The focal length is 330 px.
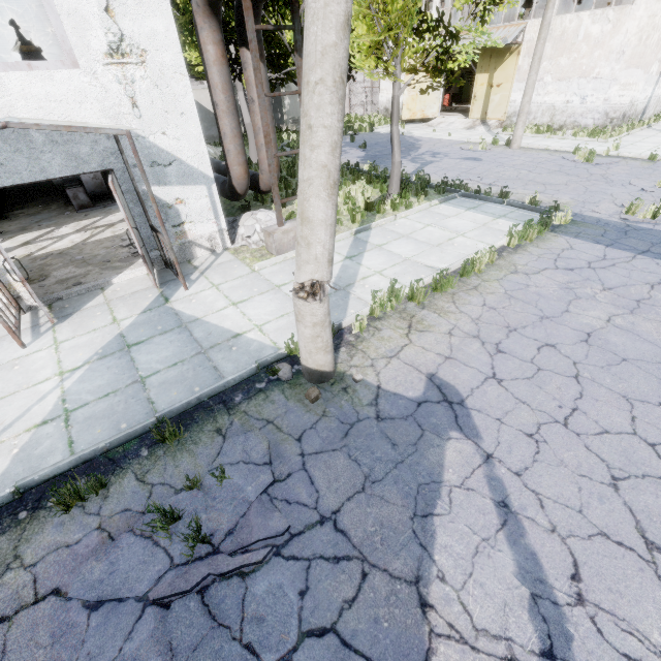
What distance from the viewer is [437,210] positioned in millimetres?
10352

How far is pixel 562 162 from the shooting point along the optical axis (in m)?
14.2

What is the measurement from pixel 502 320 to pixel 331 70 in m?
4.64

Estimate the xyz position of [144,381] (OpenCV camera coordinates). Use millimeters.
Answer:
(-2849, 781, 5051)

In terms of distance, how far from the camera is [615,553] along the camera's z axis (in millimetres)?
2969

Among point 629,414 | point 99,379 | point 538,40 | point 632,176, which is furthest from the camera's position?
point 538,40

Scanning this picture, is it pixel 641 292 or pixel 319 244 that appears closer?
pixel 319 244

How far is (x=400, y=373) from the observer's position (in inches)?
192

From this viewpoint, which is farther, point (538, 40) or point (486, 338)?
point (538, 40)

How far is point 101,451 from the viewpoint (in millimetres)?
4047

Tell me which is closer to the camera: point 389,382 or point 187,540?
point 187,540

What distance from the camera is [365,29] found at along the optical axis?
25.8 feet

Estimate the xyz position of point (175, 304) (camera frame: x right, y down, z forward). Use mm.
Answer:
(-3195, -541, 6793)

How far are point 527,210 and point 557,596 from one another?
1004 cm

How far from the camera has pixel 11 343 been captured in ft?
19.8

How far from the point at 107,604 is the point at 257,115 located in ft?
31.5

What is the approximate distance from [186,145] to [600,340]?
8810 mm

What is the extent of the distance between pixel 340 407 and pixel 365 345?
1331 mm

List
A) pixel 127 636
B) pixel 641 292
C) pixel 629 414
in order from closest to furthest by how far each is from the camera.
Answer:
1. pixel 127 636
2. pixel 629 414
3. pixel 641 292

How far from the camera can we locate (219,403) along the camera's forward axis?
182 inches

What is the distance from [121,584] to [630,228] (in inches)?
473

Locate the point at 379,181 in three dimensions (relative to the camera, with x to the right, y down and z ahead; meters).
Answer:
(1.89, -5.74, 12.72)

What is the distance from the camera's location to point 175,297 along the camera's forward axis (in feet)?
22.9
